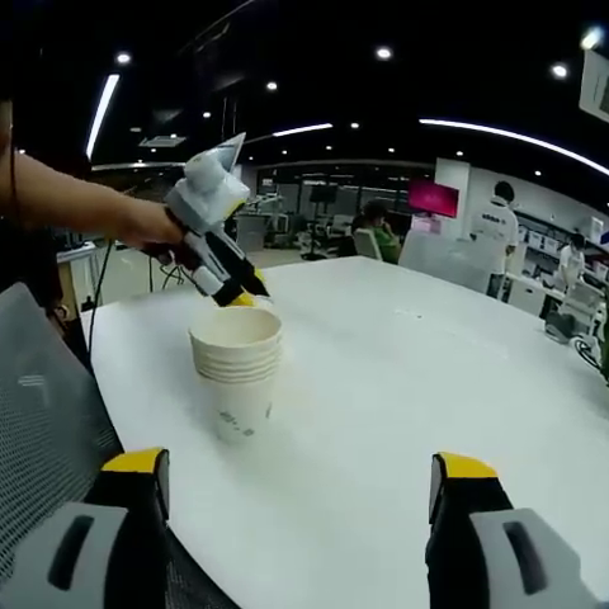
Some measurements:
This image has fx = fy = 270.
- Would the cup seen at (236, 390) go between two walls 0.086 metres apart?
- yep
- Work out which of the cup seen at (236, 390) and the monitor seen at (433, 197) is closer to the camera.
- the cup
